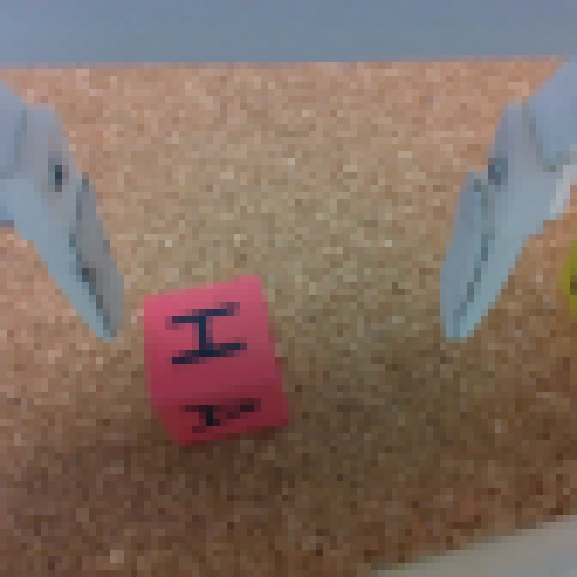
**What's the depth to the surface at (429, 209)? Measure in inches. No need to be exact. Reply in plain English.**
The depth is 10 inches.

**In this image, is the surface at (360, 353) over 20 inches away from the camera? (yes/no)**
No.

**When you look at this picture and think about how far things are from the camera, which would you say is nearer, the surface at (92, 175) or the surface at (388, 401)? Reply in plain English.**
Should be the surface at (388, 401).

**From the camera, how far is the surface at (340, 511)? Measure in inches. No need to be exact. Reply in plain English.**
About 8 inches from the camera.

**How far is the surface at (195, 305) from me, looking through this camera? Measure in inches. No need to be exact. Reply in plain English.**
I'd estimate 8 inches.

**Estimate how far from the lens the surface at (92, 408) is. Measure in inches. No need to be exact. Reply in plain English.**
Approximately 9 inches.

